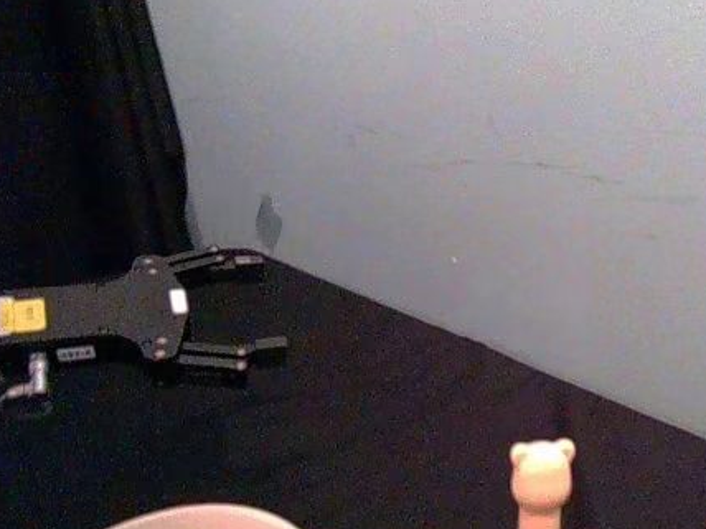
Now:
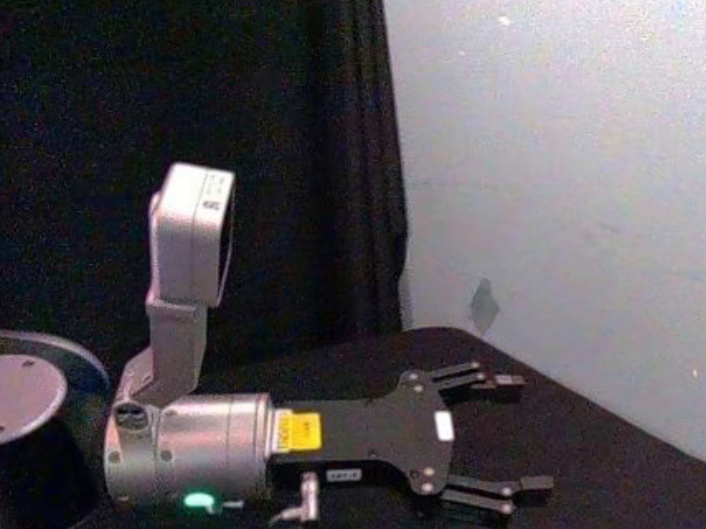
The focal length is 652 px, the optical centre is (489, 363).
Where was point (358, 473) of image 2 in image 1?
[92, 350]
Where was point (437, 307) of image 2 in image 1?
[226, 229]
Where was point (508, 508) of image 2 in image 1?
[242, 365]
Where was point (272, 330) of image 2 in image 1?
[43, 267]
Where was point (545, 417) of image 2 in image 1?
[327, 317]
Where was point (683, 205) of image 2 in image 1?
[425, 101]
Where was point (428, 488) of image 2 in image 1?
[160, 354]
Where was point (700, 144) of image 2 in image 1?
[431, 41]
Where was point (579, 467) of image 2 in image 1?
[355, 354]
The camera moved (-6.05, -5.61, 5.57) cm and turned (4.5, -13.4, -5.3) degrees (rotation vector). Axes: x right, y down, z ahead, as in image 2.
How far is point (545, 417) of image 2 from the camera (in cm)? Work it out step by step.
Match in image 1: (327, 317)
Lens distortion: small
Corrected for the turn = (327, 317) rotated by (-4.5, 13.4, 5.3) degrees = (485, 362)
Shift in x = 485 - 545 = -60 px
Pixels from centre = 485 - 489 = -4 px
Depth = (focal length × move right - pixels from centre × move ahead) / shift = (652 × (-6.05) - (-4) × 5.57) / (-60) = (-3944.6 - (-22.28)) / (-60) = -3922.32 / (-60) = 65.4 cm
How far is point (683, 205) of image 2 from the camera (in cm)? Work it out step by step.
Match in image 1: (425, 101)
Lens distortion: small
Corrected for the turn = (425, 101) rotated by (-4.5, 13.4, 5.3) degrees = (600, 159)
Shift in x = 600 - 683 = -83 px
Pixels from centre = 600 - 489 = 111 px
Depth = (focal length × move right - pixels from centre × move ahead) / shift = (652 × (-6.05) - 111 × 5.57) / (-83) = (-3944.6 - 618.27) / (-83) = -4562.87 / (-83) = 55.0 cm
